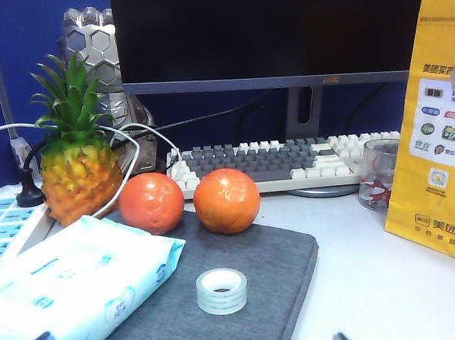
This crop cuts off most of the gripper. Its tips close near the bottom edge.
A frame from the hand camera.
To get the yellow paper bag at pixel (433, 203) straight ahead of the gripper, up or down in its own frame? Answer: Down.
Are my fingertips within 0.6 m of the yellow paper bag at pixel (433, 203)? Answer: Yep.
